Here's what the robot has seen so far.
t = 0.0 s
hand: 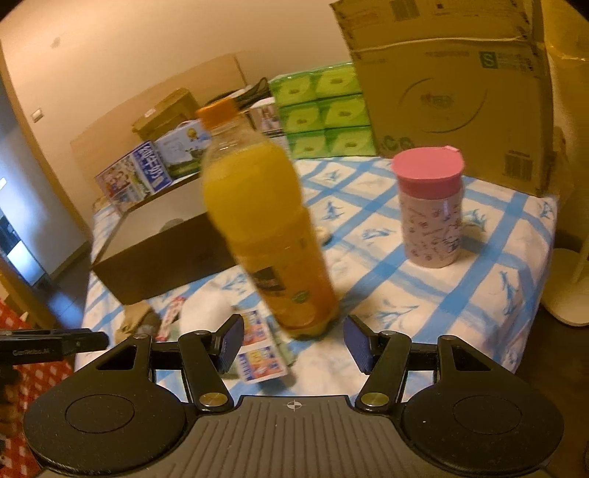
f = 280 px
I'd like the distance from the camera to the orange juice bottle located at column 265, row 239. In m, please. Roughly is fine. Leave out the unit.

0.23

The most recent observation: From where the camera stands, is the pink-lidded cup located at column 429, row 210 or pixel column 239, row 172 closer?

pixel column 239, row 172

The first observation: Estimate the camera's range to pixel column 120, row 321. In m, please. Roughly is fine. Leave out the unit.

0.47

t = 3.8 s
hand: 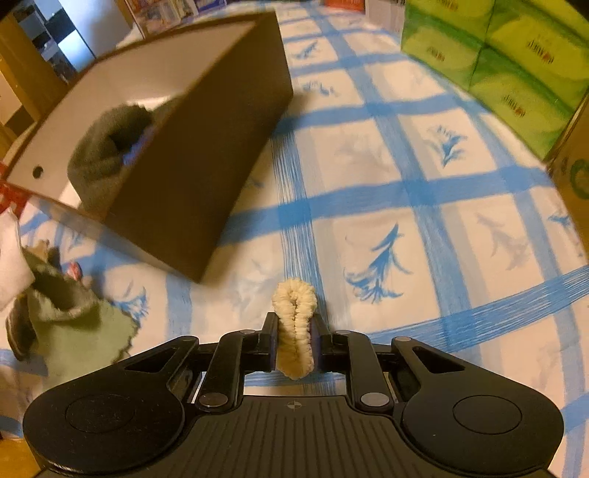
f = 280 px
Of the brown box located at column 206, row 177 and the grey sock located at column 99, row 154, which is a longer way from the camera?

grey sock

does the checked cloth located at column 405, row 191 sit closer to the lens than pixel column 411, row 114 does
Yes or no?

Yes

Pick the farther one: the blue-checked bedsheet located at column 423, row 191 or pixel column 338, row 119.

pixel column 338, row 119

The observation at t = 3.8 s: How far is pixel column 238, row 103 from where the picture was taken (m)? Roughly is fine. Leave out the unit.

0.19

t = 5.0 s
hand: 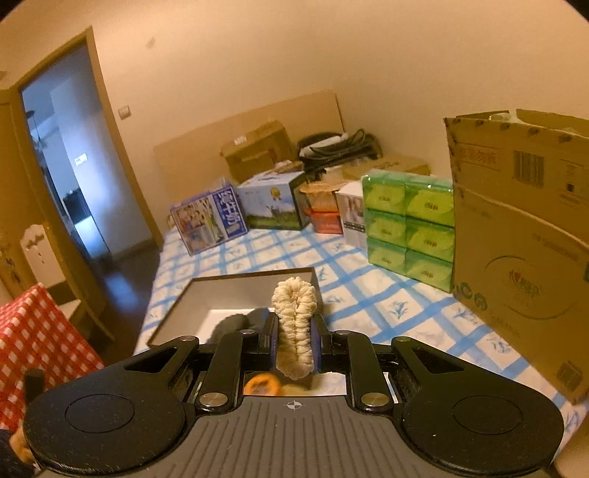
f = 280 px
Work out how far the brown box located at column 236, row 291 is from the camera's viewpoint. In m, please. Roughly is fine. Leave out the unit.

0.70

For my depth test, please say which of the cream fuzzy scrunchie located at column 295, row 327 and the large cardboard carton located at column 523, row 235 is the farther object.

large cardboard carton

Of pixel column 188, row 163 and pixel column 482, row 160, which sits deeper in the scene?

pixel column 188, row 163

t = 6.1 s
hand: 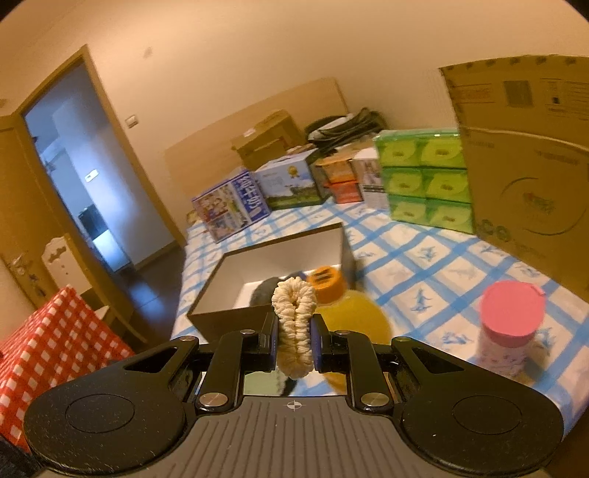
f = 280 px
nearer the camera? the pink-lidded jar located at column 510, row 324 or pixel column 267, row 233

pink-lidded jar located at column 510, row 324

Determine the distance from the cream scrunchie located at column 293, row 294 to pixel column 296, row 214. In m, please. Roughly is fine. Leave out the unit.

0.96

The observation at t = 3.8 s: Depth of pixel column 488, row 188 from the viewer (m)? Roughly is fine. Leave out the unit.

0.20

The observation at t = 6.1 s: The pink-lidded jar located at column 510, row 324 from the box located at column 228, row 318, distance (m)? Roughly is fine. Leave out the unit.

0.48

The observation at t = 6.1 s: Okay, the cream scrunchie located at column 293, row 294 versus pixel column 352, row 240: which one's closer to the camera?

cream scrunchie located at column 293, row 294

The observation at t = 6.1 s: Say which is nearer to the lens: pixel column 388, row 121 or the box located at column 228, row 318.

box located at column 228, row 318

